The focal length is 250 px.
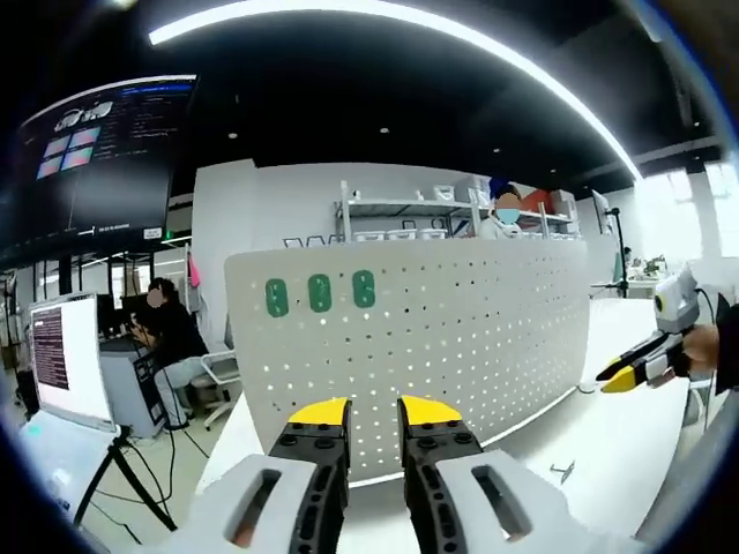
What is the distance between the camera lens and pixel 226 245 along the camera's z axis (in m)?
2.305

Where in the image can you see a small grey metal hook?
[564, 471]

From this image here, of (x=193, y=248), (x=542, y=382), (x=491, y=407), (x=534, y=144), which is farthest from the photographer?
(x=534, y=144)

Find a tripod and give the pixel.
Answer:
[99,471]

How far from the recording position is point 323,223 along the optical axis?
274.7 centimetres

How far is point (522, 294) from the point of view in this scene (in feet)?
1.146

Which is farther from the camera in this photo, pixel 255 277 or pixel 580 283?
pixel 580 283

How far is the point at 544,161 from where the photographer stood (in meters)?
2.707

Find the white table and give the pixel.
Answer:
[624, 462]

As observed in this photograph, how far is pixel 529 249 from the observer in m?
0.353

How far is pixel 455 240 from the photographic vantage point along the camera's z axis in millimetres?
317

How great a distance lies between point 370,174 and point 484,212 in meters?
1.512

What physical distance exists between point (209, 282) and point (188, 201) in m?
1.540

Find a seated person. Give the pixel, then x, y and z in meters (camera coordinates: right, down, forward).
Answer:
(173, 341), at (-1.496, 0.429, 1.365)

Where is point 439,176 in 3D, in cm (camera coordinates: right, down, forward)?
(96.4, -154.0, 314.3)

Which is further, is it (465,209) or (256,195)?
(465,209)

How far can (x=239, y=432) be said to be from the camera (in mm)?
431

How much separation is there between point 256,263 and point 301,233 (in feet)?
8.427

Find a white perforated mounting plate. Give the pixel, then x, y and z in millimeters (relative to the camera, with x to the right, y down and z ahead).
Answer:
[462, 335], at (128, 72, 322)

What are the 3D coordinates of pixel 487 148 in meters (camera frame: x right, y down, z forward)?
(1.521, -1.779, 2.575)

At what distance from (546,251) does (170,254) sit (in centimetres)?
399.6

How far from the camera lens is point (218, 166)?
2.256 metres
